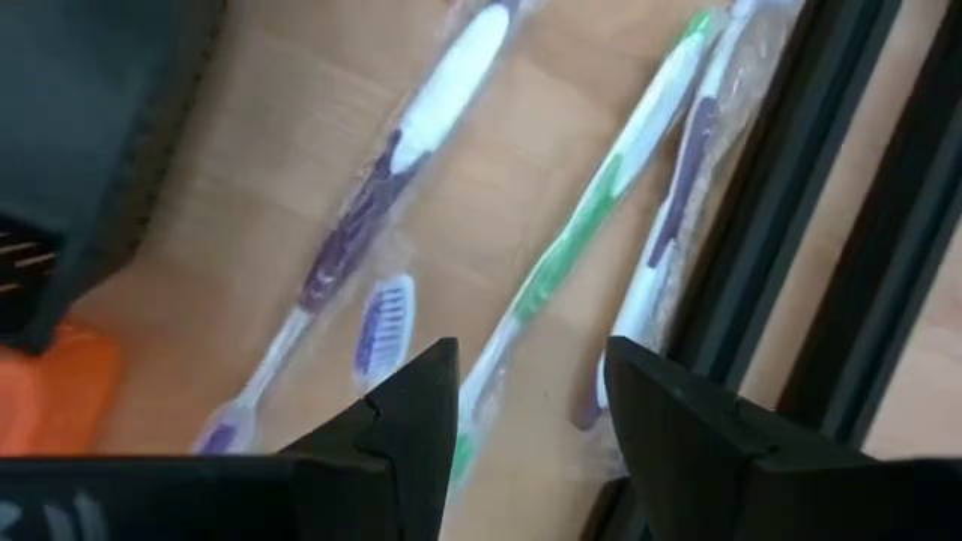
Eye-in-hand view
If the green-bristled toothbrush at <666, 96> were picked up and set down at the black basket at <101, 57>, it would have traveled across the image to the left.
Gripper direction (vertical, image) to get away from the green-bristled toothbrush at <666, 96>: down.
